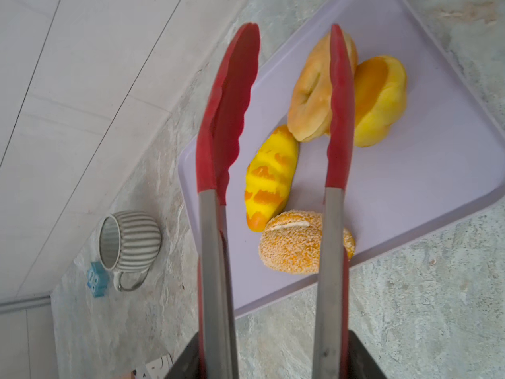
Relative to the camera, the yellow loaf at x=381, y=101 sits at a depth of 9 inches.
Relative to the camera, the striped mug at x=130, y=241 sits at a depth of 17 inches.
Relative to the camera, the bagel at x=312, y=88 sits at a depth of 11 inches.
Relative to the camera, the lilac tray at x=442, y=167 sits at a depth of 10 inches.
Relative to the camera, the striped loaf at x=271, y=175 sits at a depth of 12 inches.
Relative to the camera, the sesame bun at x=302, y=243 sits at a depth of 10 inches.
